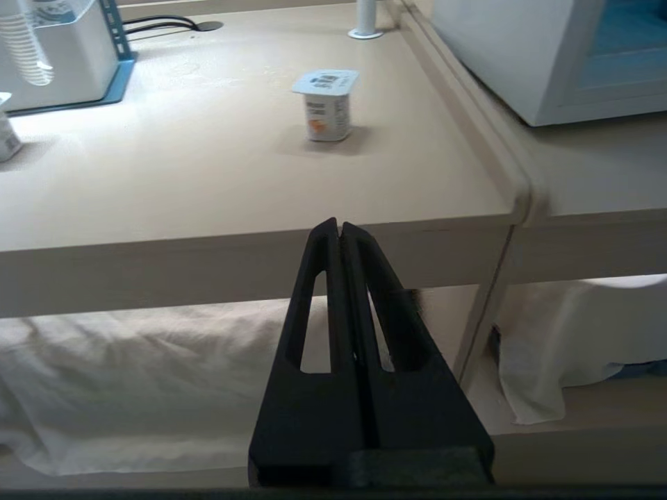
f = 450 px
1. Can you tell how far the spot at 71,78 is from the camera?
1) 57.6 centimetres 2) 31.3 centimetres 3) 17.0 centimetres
1)
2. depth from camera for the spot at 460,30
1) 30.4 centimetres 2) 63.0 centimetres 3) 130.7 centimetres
2)
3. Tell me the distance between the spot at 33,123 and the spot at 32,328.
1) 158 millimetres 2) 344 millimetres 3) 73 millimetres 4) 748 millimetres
2)
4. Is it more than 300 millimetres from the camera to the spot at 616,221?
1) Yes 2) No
1)
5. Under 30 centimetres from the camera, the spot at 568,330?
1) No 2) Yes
1)
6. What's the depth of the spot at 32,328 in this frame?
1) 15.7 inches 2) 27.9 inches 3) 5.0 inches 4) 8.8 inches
2)
